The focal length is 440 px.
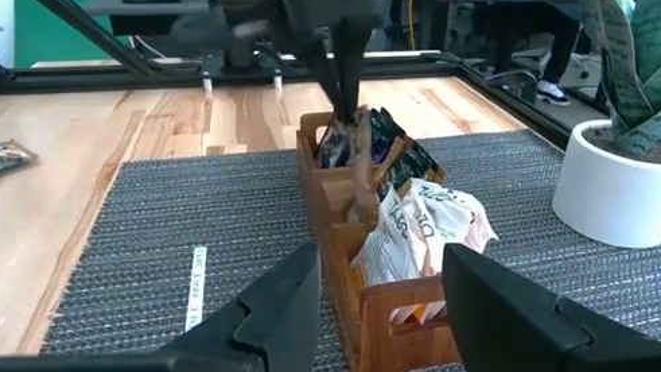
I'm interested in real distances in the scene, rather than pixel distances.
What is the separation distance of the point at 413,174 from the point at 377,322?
0.129 metres

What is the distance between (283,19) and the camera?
265 millimetres

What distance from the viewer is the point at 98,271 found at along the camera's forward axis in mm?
323

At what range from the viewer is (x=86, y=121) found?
57.1 centimetres

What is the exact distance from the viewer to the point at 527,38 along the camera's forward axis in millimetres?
2097

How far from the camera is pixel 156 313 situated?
0.945 feet

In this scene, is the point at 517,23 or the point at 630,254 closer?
the point at 630,254

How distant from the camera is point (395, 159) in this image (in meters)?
0.342

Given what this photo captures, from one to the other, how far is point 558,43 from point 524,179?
1915 mm

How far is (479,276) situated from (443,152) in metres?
0.427

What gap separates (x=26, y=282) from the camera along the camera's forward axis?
1.029 ft

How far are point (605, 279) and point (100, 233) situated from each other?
0.397 m

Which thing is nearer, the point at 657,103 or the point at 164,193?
the point at 657,103

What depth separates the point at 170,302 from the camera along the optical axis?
29.6cm

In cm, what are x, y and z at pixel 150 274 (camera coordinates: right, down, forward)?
(-13.1, 6.5, 32.2)

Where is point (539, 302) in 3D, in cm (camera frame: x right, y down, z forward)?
(3.4, 1.9, 7.0)

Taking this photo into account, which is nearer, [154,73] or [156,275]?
[156,275]

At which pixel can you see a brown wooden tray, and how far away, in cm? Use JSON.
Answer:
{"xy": [373, 326], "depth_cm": 22.3}
